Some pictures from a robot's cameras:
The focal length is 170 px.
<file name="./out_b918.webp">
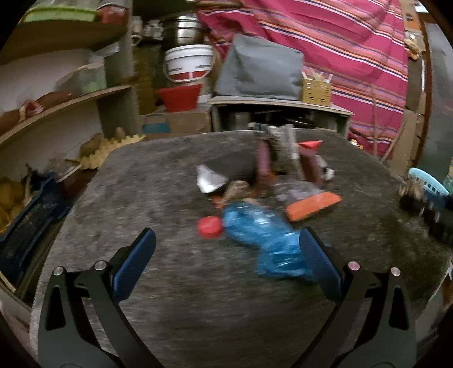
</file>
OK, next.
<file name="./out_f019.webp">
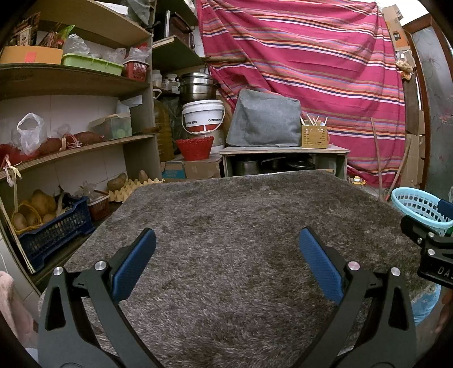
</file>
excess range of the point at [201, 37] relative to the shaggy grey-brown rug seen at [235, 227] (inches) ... 30.7
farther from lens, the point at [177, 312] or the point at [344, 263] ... point at [177, 312]
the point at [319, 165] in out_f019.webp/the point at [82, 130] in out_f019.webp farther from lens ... point at [319, 165] in out_f019.webp
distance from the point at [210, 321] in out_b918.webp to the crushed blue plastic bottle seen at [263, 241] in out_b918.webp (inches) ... 3.6
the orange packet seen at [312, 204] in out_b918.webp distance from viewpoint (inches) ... 7.8
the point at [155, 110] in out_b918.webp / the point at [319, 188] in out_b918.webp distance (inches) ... 38.2
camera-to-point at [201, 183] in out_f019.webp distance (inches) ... 22.9
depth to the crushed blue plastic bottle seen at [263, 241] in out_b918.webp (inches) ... 6.2
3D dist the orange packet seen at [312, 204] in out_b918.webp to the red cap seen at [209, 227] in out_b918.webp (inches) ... 5.2
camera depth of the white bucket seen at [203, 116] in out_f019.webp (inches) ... 43.3
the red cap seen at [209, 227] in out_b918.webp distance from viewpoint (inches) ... 8.0
